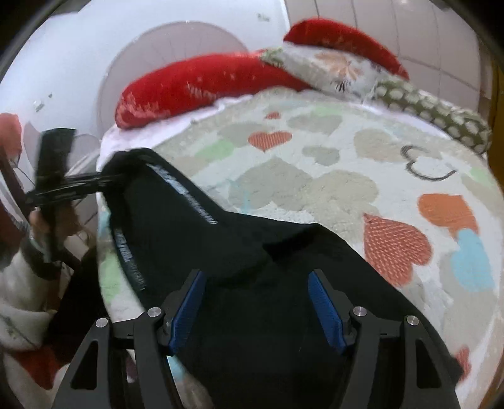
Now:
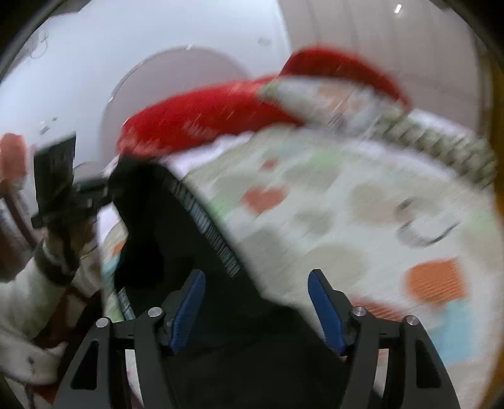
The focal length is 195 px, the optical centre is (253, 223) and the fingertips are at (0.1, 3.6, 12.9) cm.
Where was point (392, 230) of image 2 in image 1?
[396, 167]
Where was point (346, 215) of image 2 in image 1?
[352, 152]
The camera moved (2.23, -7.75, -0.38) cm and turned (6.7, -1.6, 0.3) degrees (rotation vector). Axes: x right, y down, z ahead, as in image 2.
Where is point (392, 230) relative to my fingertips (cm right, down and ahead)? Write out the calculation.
In image 1: (396, 167)
Lens distortion: too large to triangulate
Depth ≈ 25.2 cm
Right of the camera ≈ 22.1 cm
Down from the camera ≈ 1.2 cm
From the fingertips = (right, down, depth) - fingertips = (22.1, 1.2, 25.2) - (0.1, 3.6, 12.9) = (22.0, -2.4, 12.3) cm
Would closing now pinch that exact spot? no
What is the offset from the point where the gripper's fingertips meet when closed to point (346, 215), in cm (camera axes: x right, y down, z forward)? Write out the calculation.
In image 1: (352, 152)
Lens distortion: too large to triangulate
Depth ≈ 30.3 cm
Right of the camera ≈ 15.7 cm
Down from the camera ≈ -1.4 cm
From the fingertips = (right, down, depth) - fingertips = (15.7, -1.4, 30.3) - (0.1, 3.6, 12.9) = (15.6, -5.0, 17.4) cm
Would closing now pinch that exact spot? no
